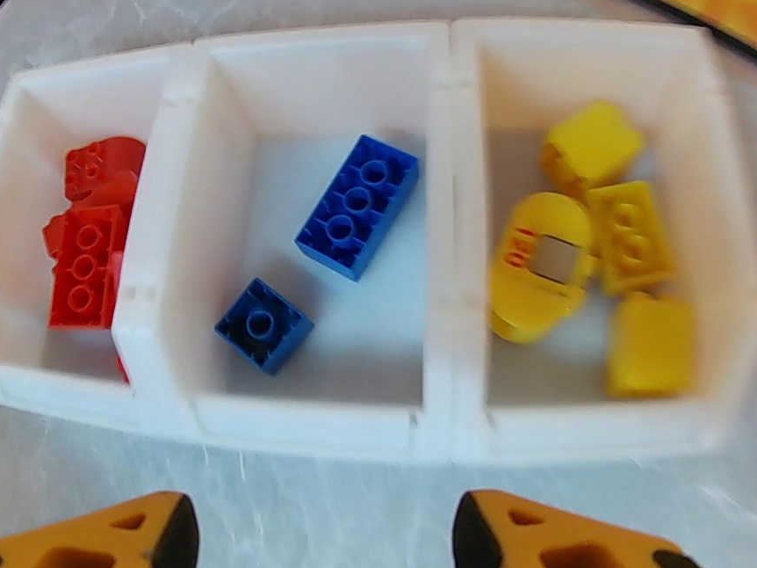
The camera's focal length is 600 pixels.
With the gripper as reference, the containers near (450, 112) sits to the right.
In the wrist view, the vertical jog that puts the tool tip in line with the containers near (450, 112) is 0.013m up.
